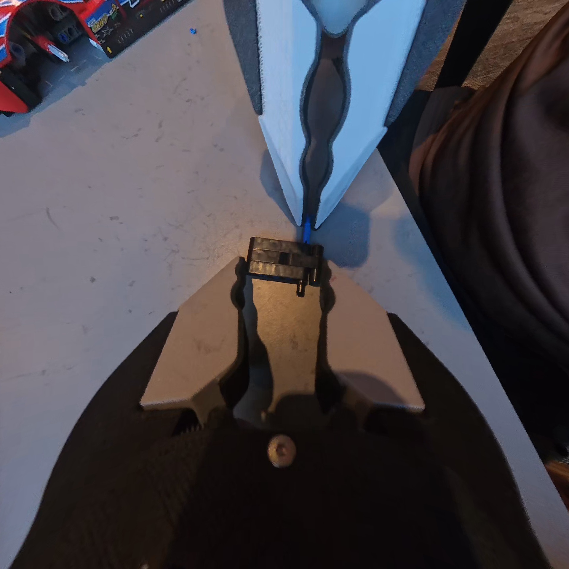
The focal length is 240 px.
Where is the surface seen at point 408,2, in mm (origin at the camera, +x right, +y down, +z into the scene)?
(46, -105, 89)

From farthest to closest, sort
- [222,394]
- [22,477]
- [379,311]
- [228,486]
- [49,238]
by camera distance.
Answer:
[49,238] > [22,477] > [379,311] > [222,394] > [228,486]

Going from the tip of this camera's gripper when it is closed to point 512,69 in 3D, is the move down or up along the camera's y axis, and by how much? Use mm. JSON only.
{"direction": "up", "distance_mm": 166}

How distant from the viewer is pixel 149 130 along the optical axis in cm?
17.6

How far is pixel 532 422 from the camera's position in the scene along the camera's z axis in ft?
0.73

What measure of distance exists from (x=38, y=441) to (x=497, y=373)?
0.35 m

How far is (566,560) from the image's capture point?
120mm

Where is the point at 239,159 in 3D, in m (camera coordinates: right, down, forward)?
(-0.032, -0.090, 0.172)

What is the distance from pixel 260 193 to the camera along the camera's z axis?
0.17 metres

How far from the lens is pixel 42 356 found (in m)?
0.14

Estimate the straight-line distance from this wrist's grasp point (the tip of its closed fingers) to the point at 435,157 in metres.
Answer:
0.23

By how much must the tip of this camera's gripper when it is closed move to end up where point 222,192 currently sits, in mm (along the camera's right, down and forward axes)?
(-43, -49, 13)

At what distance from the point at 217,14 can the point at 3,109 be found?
18.0 centimetres

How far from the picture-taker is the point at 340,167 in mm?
126

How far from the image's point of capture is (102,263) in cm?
15.2

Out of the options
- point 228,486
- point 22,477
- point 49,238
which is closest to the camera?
point 228,486

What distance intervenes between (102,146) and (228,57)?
12.2 cm

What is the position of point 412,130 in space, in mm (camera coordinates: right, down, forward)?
(157, -188, 291)

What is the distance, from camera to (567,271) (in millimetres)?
162

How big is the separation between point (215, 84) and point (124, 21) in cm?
8.8

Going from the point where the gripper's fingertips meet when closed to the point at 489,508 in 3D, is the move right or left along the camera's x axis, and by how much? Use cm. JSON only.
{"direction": "right", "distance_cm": 3.9}

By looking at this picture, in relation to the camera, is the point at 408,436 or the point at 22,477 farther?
the point at 22,477

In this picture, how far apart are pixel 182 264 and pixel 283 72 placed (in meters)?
0.11

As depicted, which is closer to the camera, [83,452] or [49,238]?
[83,452]

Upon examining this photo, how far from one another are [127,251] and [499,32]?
1870 millimetres

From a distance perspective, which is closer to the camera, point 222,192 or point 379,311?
point 379,311

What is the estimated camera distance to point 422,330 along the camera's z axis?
0.479 feet
